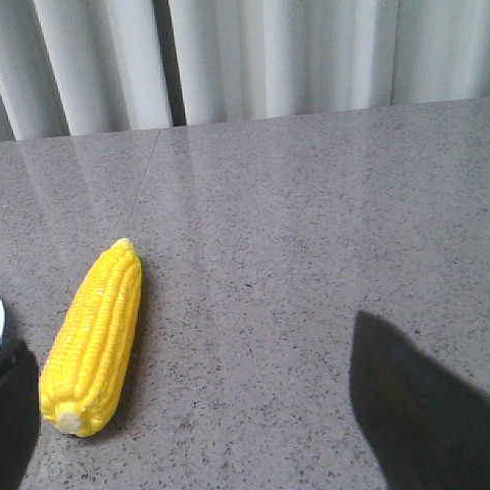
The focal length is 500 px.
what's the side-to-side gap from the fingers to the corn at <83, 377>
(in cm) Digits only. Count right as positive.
-6.4

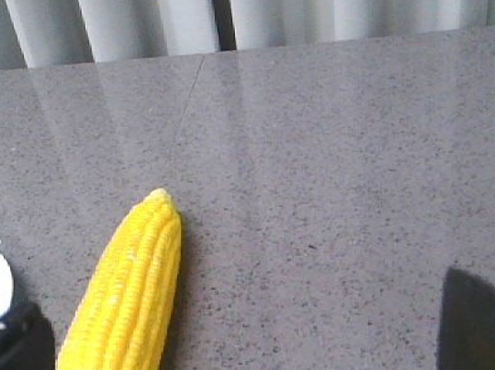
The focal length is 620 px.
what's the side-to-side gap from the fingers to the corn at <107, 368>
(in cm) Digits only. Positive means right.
-6.5

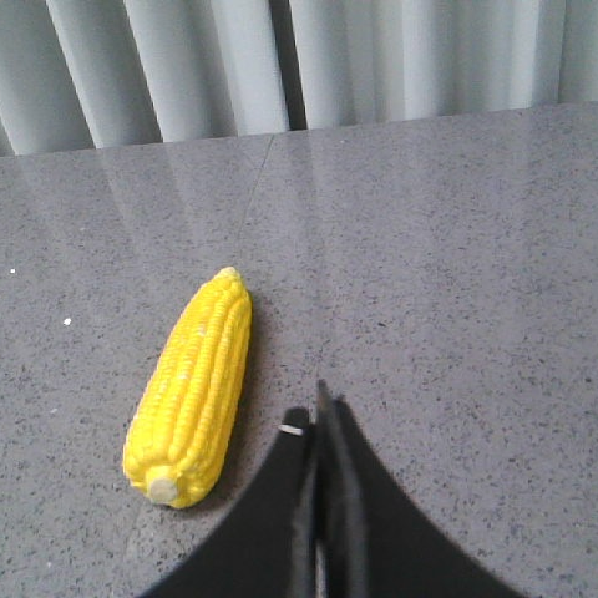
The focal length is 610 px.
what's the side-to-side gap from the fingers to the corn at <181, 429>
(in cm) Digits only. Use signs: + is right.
-6.4

